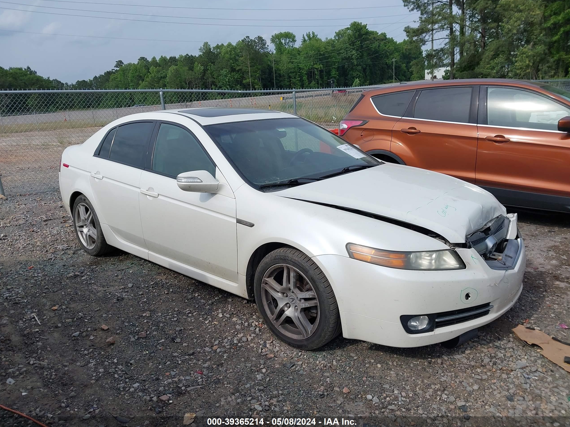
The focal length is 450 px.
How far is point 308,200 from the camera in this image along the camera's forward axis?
10.5 feet

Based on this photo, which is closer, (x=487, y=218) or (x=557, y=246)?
(x=487, y=218)

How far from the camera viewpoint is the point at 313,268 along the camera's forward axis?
9.40 feet

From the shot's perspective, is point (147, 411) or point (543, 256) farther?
point (543, 256)

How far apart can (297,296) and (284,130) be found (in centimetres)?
178

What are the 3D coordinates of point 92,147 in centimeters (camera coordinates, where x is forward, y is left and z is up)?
(490, 210, 72)

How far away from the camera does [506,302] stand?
3.02m

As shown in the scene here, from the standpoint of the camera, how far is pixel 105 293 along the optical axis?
417 centimetres

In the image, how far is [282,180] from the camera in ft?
11.6

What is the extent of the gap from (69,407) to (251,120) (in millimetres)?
2707

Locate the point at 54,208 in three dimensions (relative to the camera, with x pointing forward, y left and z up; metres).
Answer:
(7.56, 3.89, 0.08)

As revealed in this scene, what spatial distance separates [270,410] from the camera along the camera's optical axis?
254cm

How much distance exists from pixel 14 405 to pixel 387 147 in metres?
5.11

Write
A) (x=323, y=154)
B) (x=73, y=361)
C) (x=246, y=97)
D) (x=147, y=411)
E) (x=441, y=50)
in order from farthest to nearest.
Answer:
(x=441, y=50)
(x=246, y=97)
(x=323, y=154)
(x=73, y=361)
(x=147, y=411)

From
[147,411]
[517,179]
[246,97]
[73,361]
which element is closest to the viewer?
[147,411]

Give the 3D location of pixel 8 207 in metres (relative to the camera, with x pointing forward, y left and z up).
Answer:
(7.69, 4.73, 0.11)

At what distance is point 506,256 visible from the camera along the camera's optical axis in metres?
3.19

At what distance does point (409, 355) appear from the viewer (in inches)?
119

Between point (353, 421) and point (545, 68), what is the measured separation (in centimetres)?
3949

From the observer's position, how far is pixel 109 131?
4.80m

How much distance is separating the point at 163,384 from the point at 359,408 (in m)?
1.21

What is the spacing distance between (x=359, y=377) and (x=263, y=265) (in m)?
0.97

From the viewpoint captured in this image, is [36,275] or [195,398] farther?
[36,275]
